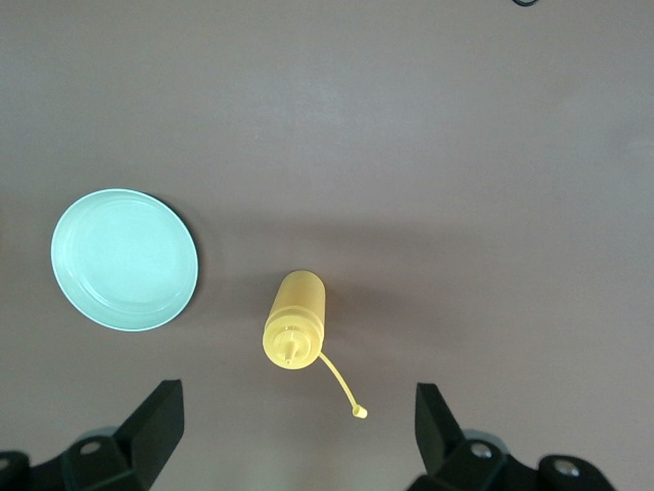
depth of the point at (305, 392) = 60.2cm
the point at (394, 341) observed depth = 58.2cm
the point at (216, 71) camera depth = 50.3cm
Euclidean distance the point at (216, 71) to the point at (169, 149) = 11.9cm
the point at (511, 442) z distance from camera = 61.9cm
the point at (364, 103) distance from lens = 51.1cm
the point at (169, 149) camera depth = 52.4cm
